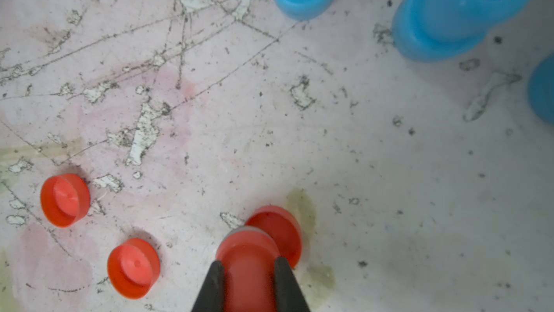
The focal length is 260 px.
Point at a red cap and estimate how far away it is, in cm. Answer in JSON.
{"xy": [132, 259], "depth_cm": 13.8}
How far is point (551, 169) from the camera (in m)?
0.092
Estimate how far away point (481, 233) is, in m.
0.099
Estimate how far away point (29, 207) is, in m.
0.156
